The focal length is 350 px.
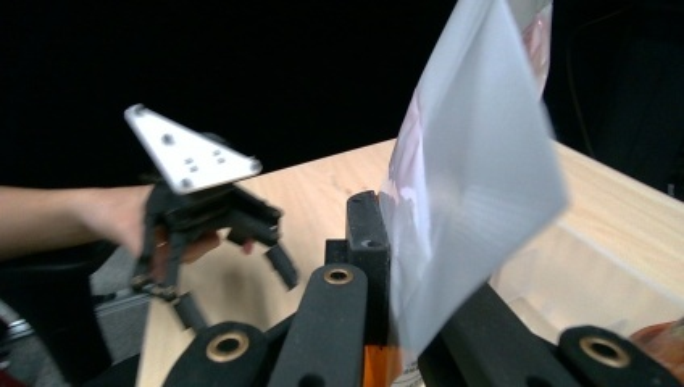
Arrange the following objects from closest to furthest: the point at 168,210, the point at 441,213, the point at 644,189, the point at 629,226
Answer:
the point at 441,213
the point at 168,210
the point at 629,226
the point at 644,189

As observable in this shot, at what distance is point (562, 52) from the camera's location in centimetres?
123.5

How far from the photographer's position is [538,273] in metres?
0.307

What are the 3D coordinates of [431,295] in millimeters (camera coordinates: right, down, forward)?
(17, 19, 66)

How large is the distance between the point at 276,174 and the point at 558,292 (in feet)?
1.362

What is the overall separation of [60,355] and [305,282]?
1.152 feet

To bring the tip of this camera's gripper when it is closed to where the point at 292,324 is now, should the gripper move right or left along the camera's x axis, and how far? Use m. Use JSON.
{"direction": "left", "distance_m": 0.017}

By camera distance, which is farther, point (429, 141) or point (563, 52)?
point (563, 52)

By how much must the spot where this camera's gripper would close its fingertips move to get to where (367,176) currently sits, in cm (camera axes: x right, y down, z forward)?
(2.9, -3.2, 42.0)

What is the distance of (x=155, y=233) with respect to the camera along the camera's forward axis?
10.41 inches

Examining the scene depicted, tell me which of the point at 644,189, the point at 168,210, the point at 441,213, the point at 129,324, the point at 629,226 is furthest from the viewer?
the point at 129,324

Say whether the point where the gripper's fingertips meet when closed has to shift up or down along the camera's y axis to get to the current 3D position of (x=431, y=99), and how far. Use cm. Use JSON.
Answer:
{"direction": "up", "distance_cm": 2.8}

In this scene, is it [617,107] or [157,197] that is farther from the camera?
[617,107]

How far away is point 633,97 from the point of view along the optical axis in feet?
3.846

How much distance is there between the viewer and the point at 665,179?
46.69 inches

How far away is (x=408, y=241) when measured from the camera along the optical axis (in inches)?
3.03

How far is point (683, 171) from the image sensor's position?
1.200m

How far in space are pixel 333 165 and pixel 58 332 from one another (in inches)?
16.78

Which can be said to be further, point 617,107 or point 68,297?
point 617,107

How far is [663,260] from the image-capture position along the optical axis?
13.50 inches

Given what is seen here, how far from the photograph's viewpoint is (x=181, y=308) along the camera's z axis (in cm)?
24.9

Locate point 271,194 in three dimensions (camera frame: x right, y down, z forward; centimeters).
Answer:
(-10.5, 0.1, 52.7)

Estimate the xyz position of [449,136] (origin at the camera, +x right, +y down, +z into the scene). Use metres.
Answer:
(0.021, -0.011, 0.070)

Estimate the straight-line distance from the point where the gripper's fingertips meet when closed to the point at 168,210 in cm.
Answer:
20.7

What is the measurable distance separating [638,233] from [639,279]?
0.199 m

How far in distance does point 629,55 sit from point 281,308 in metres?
1.387

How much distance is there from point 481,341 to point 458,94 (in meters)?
0.045
